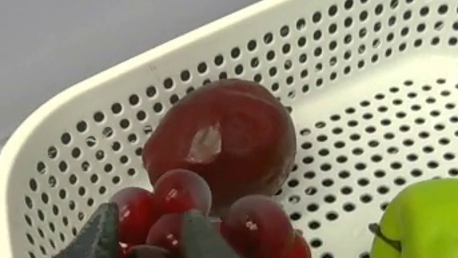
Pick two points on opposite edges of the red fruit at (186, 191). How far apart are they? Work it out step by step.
Real size ≈ 1.7 cm
Edges: (154, 191), (210, 191)
Apparent size = 210 - 154 = 56 px
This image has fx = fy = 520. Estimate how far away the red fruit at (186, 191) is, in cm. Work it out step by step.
Distance from the camera = focal length × real size / apparent size = 520 × 1.7 / 56 = 15.8 cm
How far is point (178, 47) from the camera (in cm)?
30.9
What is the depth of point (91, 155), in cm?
31.7
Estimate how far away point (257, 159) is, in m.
0.276
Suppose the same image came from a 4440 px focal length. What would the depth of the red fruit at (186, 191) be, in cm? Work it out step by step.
Distance from the camera = focal length × real size / apparent size = 4440 × 1.7 / 56 = 134.8 cm
